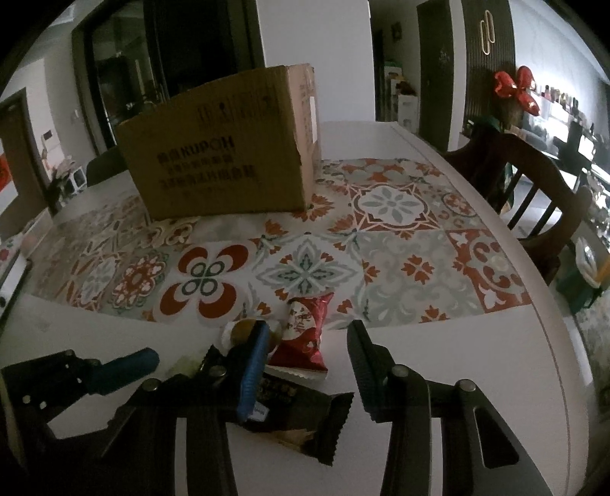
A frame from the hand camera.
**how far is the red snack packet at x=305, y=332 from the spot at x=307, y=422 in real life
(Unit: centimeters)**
5.1 centimeters

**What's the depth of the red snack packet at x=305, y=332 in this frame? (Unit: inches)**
5.0 inches

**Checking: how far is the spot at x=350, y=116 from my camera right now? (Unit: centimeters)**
116.0 centimeters

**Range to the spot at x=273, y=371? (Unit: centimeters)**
12.2 centimeters

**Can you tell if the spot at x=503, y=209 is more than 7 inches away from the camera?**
yes

